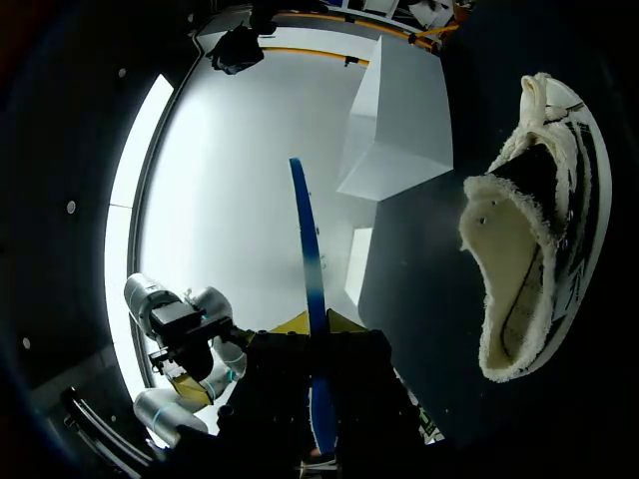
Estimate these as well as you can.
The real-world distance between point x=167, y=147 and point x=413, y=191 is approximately 1.987 m.
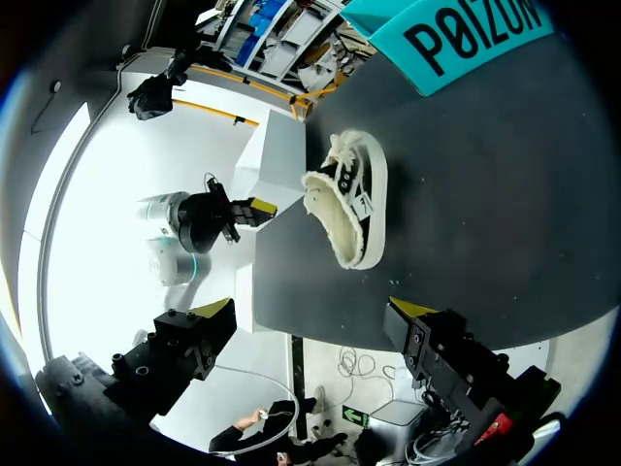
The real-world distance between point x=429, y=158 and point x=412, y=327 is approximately 0.282 m.
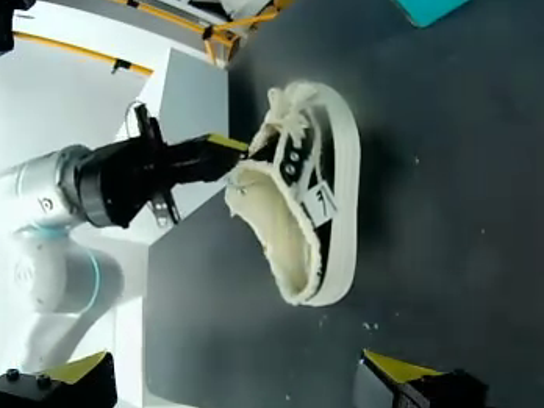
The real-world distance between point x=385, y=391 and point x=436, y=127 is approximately 0.272 m.
